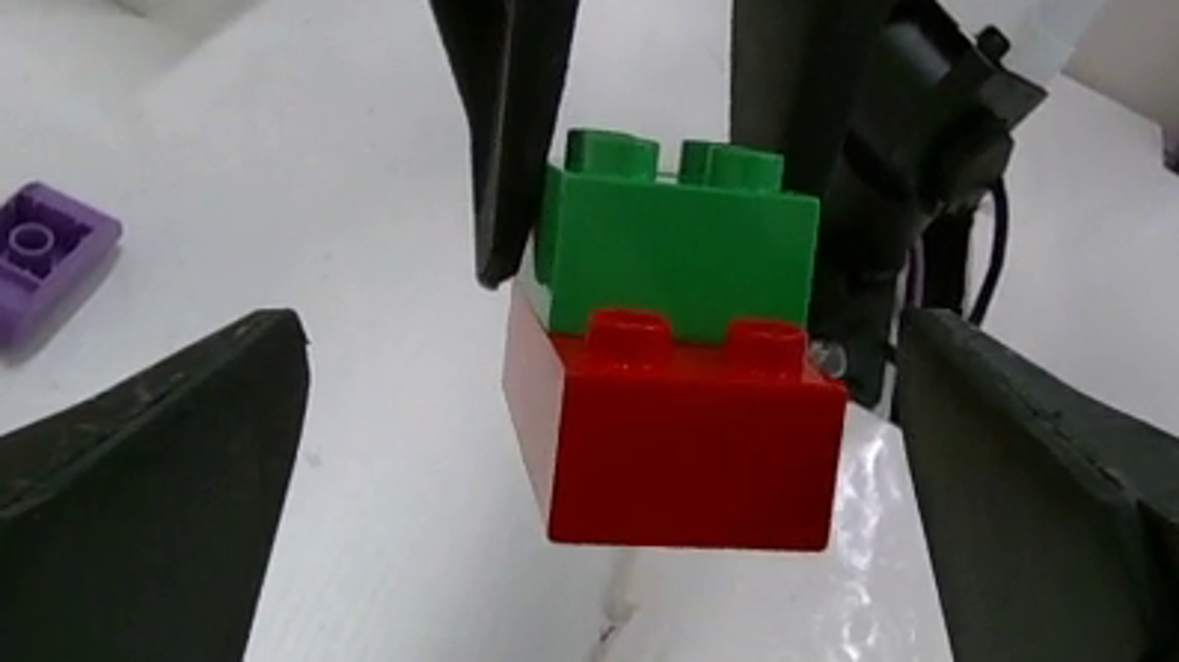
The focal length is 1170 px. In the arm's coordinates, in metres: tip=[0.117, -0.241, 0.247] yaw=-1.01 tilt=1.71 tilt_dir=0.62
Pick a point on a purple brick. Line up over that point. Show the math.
Purple brick: pixel (40, 250)
Going straight down, the gripper lands at: (592, 333)
Error right in the picture: about -0.124 m
Error up in the picture: about 0.184 m
Picture right, in the arm's axes = (cos(yaw), sin(yaw)) = (cos(-1.01), sin(-1.01)) = (0.532, -0.847)
Picture up, in the arm's axes = (-sin(yaw), cos(yaw)) = (0.847, 0.532)
Move = error right * picture right + error up * picture up = -0.124 * (0.532, -0.847) + 0.184 * (0.847, 0.532) = (0.090, 0.203) m
New position = tip + move = (0.117, -0.241) + (0.090, 0.203) = (0.207, -0.038) m
Distance to move = sqrt(0.090^2 + 0.203^2) = 0.222 m
Lined up before the move (within 0.02 m)? 0.222 >= 0.02, so no
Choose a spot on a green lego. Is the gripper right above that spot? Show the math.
Green lego: pixel (705, 247)
Going straight down, the gripper lands at: (592, 333)
Error right in the picture: about 0.007 m
Error up in the picture: about 0.000 m
Picture right, in the arm's axes = (cos(yaw), sin(yaw)) = (cos(-1.01), sin(-1.01)) = (0.532, -0.847)
Picture up, in the arm's axes = (-sin(yaw), cos(yaw)) = (0.847, 0.532)
Move = error right * picture right + error up * picture up = 0.007 * (0.532, -0.847) + 0.000 * (0.847, 0.532) = (0.004, -0.006) m
New position = tip + move = (0.117, -0.241) + (0.004, -0.006) = (0.121, -0.247) m
Distance to move = sqrt(0.004^2 + (-0.006)^2) = 0.007 m
Lined up (within 0.02 m)? 0.007 < 0.02, so yes
